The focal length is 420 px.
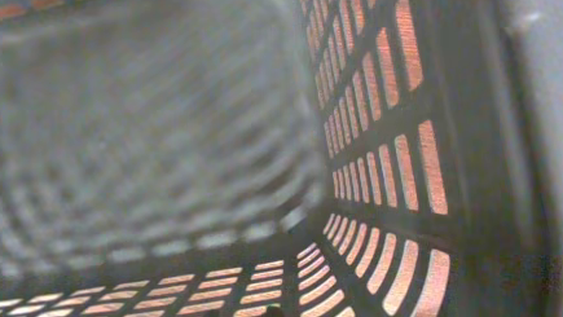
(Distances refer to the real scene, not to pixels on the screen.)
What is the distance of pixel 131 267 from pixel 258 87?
17.8cm

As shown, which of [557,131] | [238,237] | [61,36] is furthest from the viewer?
[61,36]

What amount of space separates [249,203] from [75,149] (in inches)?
6.08

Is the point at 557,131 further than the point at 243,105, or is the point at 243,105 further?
the point at 243,105

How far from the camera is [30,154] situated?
13.51 inches

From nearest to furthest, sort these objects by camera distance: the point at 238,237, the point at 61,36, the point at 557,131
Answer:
the point at 557,131
the point at 238,237
the point at 61,36

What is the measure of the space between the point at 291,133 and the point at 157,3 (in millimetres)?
156

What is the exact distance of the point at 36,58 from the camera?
0.349 meters

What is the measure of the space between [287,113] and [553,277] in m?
0.263

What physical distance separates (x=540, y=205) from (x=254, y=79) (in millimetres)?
273

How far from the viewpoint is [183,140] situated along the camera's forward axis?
334mm

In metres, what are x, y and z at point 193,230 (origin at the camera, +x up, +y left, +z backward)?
(-0.058, 0.070, -0.328)

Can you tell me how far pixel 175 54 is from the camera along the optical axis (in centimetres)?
34.0

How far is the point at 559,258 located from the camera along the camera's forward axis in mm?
75

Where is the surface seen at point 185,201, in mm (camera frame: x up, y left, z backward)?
(-34, 77, -330)

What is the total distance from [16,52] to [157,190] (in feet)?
0.583

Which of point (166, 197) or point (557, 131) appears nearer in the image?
point (557, 131)

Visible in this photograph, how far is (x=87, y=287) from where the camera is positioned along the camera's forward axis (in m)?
0.333

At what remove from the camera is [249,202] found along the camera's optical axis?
1.071 feet

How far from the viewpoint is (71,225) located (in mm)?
336

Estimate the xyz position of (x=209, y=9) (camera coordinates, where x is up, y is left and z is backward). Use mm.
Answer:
(120, 59, -340)

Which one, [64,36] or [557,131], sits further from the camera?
[64,36]

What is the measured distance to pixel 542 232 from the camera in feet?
0.256
